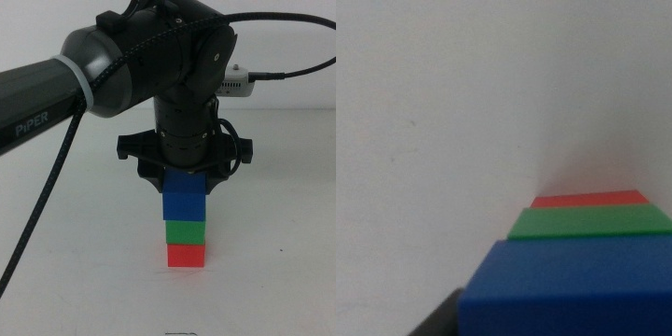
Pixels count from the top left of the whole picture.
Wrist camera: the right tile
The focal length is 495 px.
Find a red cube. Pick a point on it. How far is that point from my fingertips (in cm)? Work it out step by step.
Where the fingertips would meet: pixel (595, 326), depth ≈ 11.9 cm
Red cube: pixel (590, 199), depth ≈ 22.2 cm
Ahead = object depth - fingertip depth = 22.2 - 11.9 = 10.3 cm
Right of the fingertips ≈ 0.1 cm
Down from the fingertips ≈ -3.0 cm
Distance = √(ahead² + right² + down²) = √(10.3² + 0.1² + (-3.0)²) = 10.7 cm
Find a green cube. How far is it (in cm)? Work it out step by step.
Location: (596, 223)
Edges: (516, 222), (671, 220)
Size in the image = √((671 - 516)² + (222 - 220)²) = 155 px
Real size ≈ 5.6 cm
Distance from the camera = focal length × real size / size in the image = 495 × 5.6 / 155 = 17.9 cm
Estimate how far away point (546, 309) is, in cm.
10.0
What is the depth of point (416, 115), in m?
0.231
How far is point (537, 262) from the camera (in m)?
0.128
